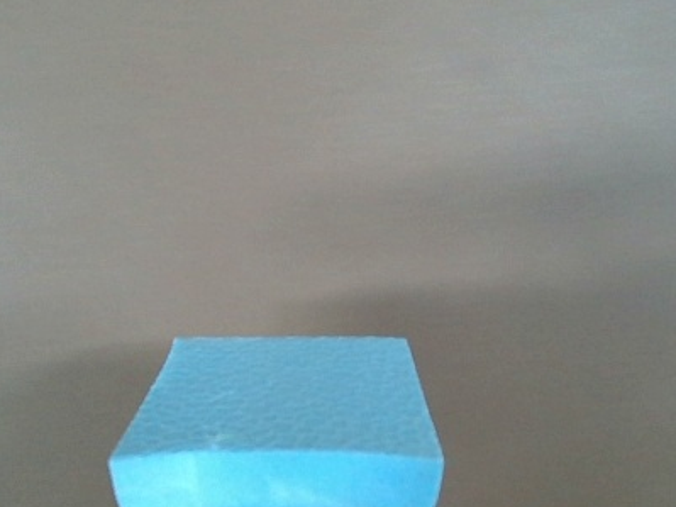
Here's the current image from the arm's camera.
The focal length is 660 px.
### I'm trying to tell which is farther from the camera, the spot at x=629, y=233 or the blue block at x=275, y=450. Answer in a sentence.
It would be the spot at x=629, y=233.

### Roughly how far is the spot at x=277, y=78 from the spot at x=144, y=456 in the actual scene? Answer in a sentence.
It comes to 0.176 m.

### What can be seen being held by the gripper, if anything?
Nothing is clearly being held

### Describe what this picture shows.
A light blue, block-shaped piece with a textured top sticks up from the bottom edge in front of a plain greyish-brown surface with soft shadows.

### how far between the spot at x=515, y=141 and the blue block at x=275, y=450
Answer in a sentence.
My estimate is 0.194 m.

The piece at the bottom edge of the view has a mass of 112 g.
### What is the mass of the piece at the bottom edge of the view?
112 g

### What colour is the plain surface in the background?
Greyish brown

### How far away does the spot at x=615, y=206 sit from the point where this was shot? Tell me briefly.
About 0.281 m.

